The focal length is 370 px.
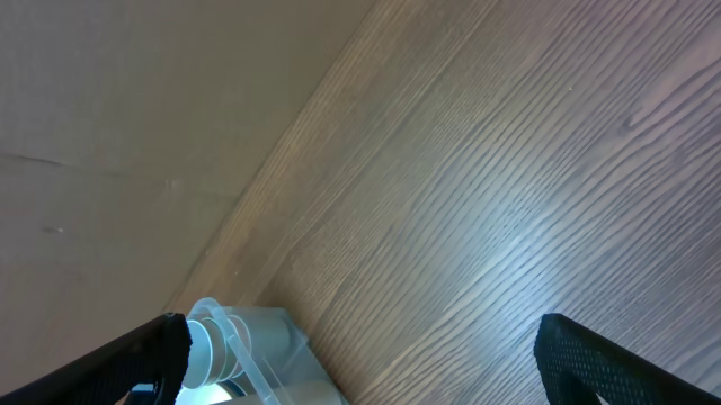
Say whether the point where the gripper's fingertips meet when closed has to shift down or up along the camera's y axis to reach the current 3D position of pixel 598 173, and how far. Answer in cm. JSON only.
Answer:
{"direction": "up", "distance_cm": 6.2}

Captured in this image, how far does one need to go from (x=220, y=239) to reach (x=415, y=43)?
0.459 meters

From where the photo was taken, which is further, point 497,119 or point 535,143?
point 497,119

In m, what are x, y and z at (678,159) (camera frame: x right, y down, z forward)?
(0.292, -0.038, 0.329)

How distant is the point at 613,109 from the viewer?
362 millimetres

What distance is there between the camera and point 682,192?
12.76 inches

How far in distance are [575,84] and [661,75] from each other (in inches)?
2.81

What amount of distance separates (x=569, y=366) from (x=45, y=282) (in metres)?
0.665

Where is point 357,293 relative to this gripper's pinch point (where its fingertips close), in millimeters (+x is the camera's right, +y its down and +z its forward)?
(1, 88, 392)

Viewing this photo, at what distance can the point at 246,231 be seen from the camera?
0.620 m

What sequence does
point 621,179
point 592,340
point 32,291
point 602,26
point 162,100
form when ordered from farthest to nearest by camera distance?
point 32,291 → point 162,100 → point 602,26 → point 621,179 → point 592,340

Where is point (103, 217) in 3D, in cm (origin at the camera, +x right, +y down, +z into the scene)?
(-35.5, 2.3, 50.6)

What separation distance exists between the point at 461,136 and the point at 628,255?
0.209 m

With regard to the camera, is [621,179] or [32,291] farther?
[32,291]

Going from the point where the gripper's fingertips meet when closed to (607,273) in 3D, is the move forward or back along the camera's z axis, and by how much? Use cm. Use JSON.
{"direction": "forward", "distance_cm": 24.9}

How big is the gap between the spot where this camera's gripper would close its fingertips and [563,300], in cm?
34.1

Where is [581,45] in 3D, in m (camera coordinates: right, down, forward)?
(0.239, -0.166, 0.385)

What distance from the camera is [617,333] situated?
333mm

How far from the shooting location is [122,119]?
17.25 inches

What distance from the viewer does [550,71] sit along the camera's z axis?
39.9 centimetres

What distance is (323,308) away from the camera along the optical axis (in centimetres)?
51.2

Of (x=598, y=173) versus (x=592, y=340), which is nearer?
(x=592, y=340)

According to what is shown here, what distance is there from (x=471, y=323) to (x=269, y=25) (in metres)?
0.442

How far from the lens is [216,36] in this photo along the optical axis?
0.442m

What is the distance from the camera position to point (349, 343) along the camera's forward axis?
1.580ft

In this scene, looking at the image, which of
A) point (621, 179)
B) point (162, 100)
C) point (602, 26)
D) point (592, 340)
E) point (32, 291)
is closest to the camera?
point (592, 340)

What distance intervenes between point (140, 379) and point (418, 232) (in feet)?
1.295
